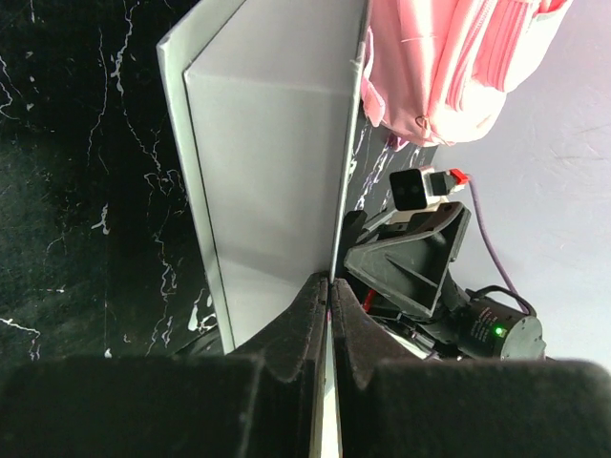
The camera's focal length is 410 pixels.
Pixel <555, 284> lies at roughly 689 mm from the camera.
The real-world distance between pixel <161, 143> and pixel <380, 183> is approximately 350 mm.
The image puts pixel <206, 161> at a depth of 121 mm.
Looking at pixel <172, 369> and pixel <76, 58>, what sits nearer the lens is pixel <172, 369>.
Taking depth into account, pixel <90, 220> and pixel <172, 369> are 172 mm apart.
Relative to the camera, pixel <161, 143> sits at a depth of 196 mm.
